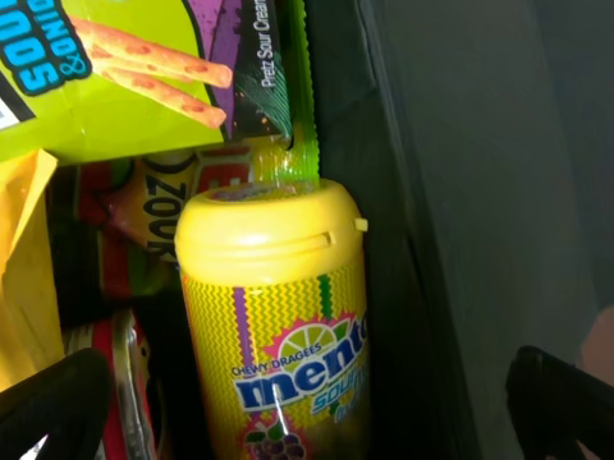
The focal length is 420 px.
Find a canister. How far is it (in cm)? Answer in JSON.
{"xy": [275, 318], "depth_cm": 11.0}
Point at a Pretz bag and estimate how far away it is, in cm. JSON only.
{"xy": [154, 64], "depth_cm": 9.7}
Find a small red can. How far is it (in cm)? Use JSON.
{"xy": [132, 399], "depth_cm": 10.5}
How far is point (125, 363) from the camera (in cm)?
10.8
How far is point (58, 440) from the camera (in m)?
0.084
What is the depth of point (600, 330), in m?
0.247
